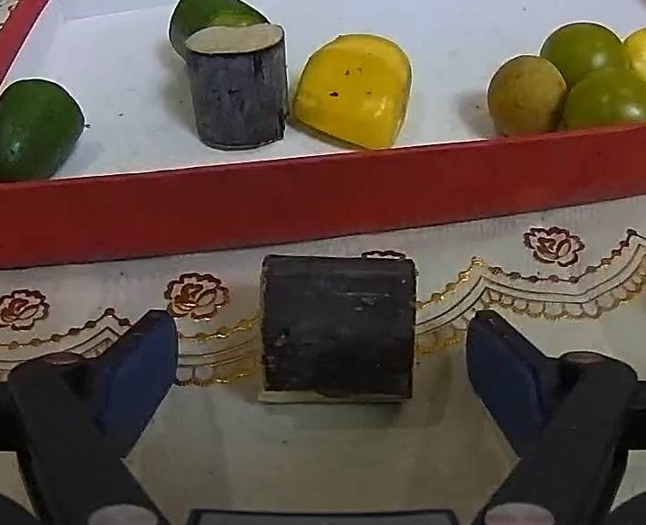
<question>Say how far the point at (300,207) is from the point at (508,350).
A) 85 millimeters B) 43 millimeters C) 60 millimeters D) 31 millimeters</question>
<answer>A</answer>
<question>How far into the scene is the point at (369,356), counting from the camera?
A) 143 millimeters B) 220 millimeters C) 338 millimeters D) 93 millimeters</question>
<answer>A</answer>
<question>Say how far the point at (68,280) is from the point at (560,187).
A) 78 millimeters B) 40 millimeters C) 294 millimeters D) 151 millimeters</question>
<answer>D</answer>
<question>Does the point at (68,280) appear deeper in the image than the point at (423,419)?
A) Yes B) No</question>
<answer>A</answer>
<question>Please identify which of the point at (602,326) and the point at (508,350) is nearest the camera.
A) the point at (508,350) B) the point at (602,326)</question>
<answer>A</answer>
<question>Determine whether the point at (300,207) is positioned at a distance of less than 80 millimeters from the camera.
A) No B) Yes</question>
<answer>A</answer>
